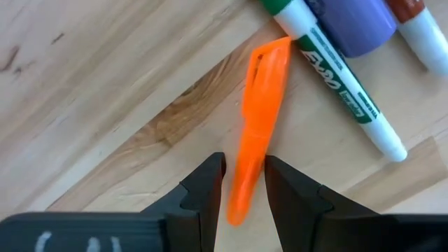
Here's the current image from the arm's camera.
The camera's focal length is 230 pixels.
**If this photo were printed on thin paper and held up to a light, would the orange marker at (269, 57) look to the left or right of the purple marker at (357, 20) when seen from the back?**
Right

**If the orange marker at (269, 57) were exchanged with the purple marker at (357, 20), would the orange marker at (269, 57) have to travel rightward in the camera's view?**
Yes

